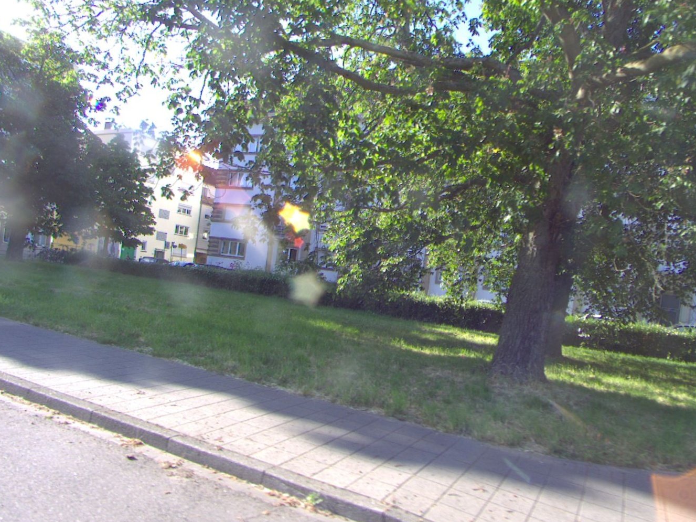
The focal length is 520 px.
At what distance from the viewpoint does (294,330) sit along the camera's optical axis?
12.8 m

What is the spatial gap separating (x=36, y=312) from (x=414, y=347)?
26.9ft

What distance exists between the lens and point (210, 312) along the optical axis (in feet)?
49.1

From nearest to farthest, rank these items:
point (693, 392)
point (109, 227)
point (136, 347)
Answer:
1. point (136, 347)
2. point (693, 392)
3. point (109, 227)

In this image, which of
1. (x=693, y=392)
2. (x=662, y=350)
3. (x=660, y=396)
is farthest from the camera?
(x=662, y=350)

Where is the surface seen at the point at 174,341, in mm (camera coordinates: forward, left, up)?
(8611, 2867, -1283)

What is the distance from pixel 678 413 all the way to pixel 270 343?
22.3ft

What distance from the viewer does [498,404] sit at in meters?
6.71

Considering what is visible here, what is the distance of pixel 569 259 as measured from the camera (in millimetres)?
14369

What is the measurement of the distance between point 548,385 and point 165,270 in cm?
2609

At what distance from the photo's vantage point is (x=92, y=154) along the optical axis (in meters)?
25.6

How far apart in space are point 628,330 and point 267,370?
1679 centimetres

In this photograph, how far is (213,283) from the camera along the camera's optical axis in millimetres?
28542

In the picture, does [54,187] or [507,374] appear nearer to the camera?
[507,374]

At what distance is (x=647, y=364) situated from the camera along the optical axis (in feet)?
54.0

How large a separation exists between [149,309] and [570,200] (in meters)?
9.95

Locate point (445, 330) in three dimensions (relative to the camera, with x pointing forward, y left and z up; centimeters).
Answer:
(2048, -391, -267)

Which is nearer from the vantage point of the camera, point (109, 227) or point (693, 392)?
point (693, 392)

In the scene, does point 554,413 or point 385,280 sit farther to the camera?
point 385,280

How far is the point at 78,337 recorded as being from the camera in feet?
27.6

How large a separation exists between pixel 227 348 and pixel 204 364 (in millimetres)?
689

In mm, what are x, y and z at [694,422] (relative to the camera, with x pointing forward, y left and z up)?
(7124, -4985, -2228)

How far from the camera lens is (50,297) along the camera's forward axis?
42.3 ft
